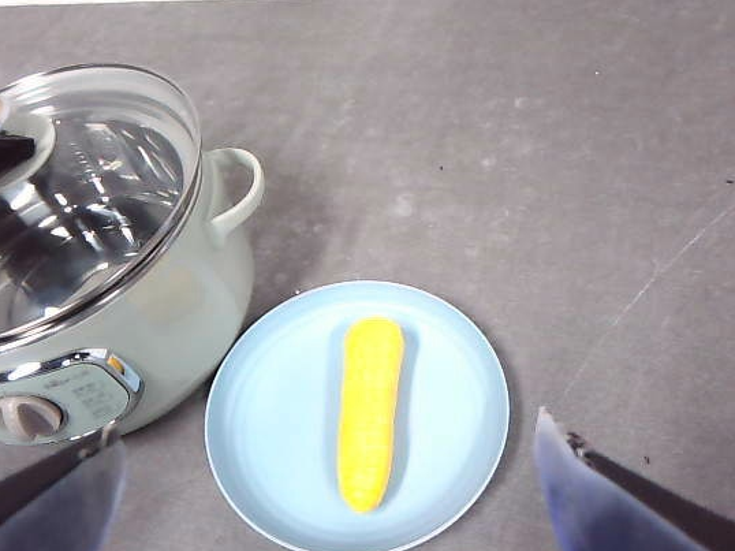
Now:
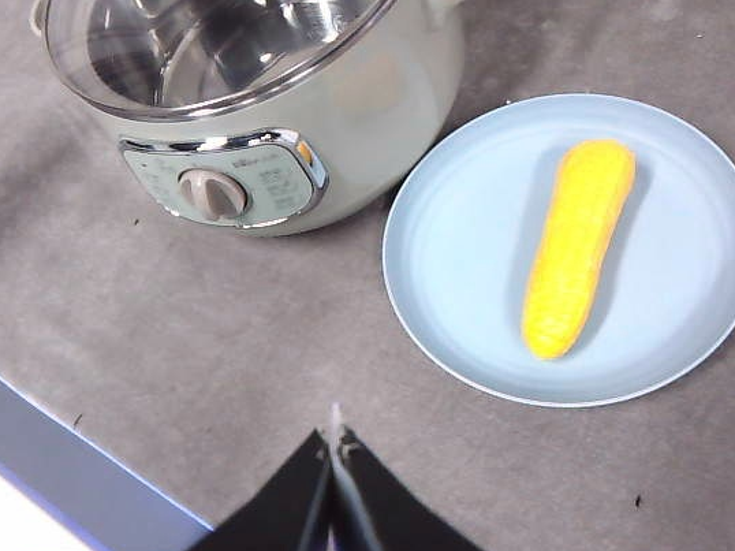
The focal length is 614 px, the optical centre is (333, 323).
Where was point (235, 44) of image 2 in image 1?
[42, 269]
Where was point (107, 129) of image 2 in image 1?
out of view
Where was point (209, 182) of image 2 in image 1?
[21, 406]
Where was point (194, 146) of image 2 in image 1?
[4, 376]
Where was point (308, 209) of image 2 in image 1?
[127, 413]
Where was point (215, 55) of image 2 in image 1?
[21, 282]
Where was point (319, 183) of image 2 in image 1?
[134, 389]
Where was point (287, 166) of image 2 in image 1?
[100, 379]
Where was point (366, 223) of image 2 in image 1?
[189, 413]
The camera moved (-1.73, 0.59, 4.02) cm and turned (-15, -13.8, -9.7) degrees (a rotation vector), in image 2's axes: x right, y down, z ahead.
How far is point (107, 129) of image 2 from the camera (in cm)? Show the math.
Match in image 1: out of view, so can't triangulate
Estimated depth ≈ 35.9 cm
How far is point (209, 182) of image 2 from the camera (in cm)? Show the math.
Match in image 1: (21, 406)
Lens distortion: small
With the camera's turn undone = (21, 406) rotated by (15, 13.8, 9.7) degrees = (192, 206)
Disparity in y = 206 − 182 = 24 px
Pixels from centre = 206 − 323 = -117 px
Depth = (focal length × move down − pixels from centre × move ahead) / disparity = (614 × 0.59 − (-117) × 4.02) / 24 = (362.26 − (-470.34)) / 24 = 832.6 / 24 = 34.7 cm
